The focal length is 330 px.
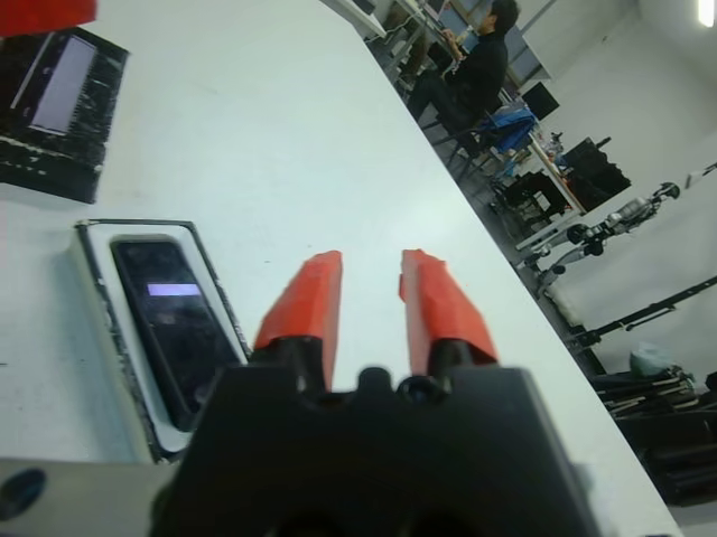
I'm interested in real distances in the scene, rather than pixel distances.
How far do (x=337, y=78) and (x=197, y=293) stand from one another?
43.7 cm

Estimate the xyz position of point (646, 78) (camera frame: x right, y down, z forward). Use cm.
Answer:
(243.4, -185.4, 285.8)

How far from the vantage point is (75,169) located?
0.476 ft

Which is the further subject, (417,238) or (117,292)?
(417,238)

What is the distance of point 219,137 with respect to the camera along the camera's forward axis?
249 mm

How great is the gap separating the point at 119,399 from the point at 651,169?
11.858 ft

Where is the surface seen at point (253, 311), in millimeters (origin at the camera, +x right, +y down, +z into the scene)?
(-67, 13, 194)

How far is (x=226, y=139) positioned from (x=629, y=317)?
2.471m

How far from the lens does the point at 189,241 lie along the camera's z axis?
163mm

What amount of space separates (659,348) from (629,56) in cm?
272.7

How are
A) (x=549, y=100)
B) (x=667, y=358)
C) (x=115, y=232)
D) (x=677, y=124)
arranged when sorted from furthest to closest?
(x=549, y=100) > (x=677, y=124) > (x=667, y=358) > (x=115, y=232)

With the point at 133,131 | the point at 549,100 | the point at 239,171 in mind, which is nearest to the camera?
the point at 133,131

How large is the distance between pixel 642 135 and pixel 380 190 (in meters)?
3.512

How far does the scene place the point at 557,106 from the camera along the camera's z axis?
3201mm

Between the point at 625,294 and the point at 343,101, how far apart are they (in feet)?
9.178

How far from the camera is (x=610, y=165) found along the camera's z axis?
2.660m

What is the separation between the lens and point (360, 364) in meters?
0.230

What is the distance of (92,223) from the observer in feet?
0.448

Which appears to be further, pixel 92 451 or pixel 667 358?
pixel 667 358

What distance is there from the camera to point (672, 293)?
227.8 cm

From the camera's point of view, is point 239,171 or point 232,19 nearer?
point 239,171

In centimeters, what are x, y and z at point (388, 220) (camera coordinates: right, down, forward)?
(2.0, -7.4, 35.9)

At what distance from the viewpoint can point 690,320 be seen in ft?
6.918
